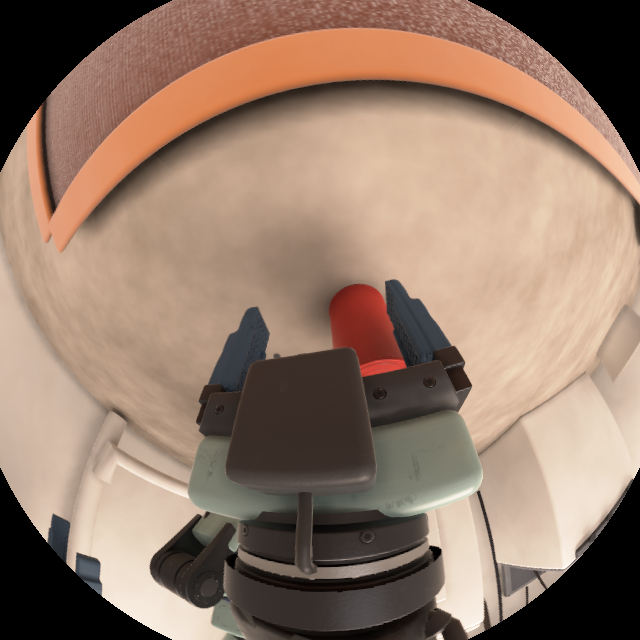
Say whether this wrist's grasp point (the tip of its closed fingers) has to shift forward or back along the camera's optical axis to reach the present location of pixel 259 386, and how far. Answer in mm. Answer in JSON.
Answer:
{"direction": "back", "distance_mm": 107}

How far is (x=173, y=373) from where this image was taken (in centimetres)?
34.8

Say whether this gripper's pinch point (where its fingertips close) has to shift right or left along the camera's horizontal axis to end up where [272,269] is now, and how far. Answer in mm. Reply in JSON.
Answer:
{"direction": "left", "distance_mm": 56}

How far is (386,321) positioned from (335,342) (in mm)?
52

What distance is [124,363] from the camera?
1.117 ft

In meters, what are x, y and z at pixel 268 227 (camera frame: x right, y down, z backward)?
(-0.053, -0.096, -0.202)

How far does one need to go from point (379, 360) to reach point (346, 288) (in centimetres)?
11.6

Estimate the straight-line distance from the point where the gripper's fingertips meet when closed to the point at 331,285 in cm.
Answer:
9.3

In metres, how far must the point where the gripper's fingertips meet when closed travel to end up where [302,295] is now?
0.099

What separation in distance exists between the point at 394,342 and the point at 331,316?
9.0cm

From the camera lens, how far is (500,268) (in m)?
0.223

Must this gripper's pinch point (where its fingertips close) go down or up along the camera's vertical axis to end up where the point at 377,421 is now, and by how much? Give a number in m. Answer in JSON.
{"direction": "down", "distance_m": 0.039}

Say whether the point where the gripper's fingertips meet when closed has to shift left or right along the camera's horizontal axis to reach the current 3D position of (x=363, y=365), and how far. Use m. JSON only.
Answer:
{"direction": "right", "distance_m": 0.029}

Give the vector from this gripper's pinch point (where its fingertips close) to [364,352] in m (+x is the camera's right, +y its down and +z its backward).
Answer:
(0.031, 0.033, 0.000)

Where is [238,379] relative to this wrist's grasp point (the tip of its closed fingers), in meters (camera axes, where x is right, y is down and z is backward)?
(-0.045, 0.040, 0.056)

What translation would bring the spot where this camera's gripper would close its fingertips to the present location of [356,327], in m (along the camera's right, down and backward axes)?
(0.030, 0.015, -0.026)

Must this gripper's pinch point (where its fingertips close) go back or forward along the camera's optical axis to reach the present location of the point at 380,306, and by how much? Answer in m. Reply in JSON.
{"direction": "forward", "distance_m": 0.052}

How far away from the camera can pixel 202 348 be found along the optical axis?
0.304 metres

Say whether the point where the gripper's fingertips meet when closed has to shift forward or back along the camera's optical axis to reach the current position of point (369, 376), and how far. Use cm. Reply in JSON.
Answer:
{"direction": "back", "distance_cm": 8.6}

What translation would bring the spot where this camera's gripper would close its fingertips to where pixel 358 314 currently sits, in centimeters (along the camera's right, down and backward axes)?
(3.4, 0.3, -3.9)
